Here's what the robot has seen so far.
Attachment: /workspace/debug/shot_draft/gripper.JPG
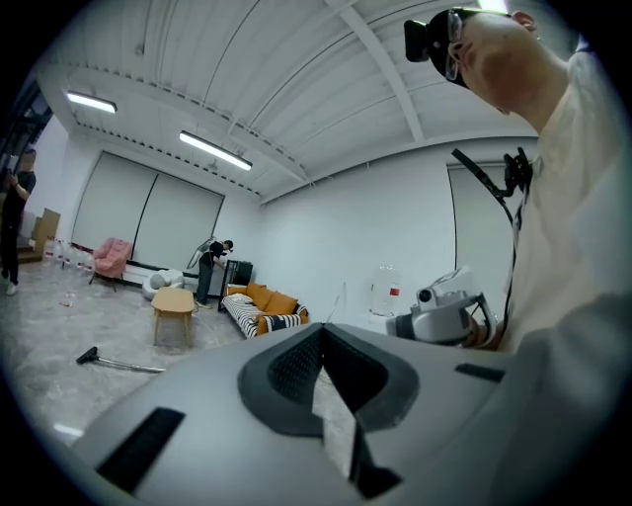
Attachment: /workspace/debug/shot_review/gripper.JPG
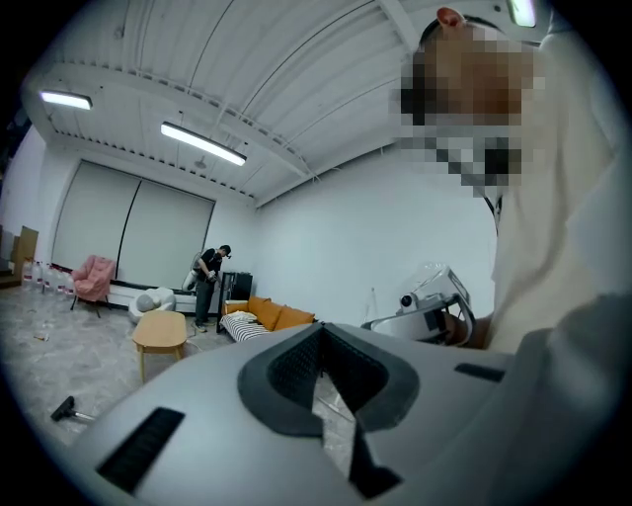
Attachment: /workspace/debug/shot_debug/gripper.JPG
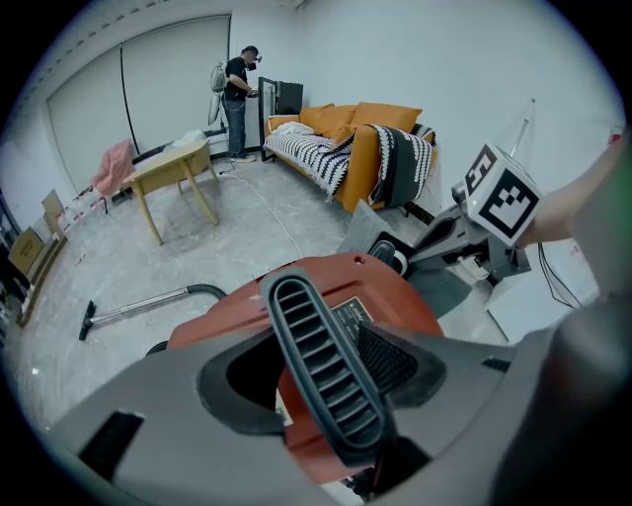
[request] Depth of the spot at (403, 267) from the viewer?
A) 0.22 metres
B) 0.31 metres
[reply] A) 0.22 metres
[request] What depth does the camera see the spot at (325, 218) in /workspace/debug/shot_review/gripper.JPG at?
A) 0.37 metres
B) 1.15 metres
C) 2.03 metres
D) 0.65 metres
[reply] C) 2.03 metres
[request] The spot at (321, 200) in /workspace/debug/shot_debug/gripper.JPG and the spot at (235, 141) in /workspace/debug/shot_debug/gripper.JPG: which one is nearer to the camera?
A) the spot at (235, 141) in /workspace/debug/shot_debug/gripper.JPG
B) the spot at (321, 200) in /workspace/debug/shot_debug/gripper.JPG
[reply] B) the spot at (321, 200) in /workspace/debug/shot_debug/gripper.JPG
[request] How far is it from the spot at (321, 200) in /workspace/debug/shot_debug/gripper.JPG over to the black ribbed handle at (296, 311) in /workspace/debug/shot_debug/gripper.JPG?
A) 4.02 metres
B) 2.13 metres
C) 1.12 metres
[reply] C) 1.12 metres
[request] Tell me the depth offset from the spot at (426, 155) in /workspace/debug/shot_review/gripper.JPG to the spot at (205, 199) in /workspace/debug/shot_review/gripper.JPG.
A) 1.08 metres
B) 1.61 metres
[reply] B) 1.61 metres
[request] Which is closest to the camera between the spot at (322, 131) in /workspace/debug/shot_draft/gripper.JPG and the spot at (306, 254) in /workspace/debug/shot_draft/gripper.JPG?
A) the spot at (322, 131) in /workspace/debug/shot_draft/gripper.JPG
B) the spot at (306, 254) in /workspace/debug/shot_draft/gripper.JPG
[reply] A) the spot at (322, 131) in /workspace/debug/shot_draft/gripper.JPG
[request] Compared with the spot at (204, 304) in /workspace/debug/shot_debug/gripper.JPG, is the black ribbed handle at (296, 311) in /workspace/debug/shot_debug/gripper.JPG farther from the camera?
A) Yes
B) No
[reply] B) No
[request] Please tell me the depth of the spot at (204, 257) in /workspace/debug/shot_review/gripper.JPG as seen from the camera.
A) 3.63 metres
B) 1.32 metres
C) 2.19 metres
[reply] C) 2.19 metres
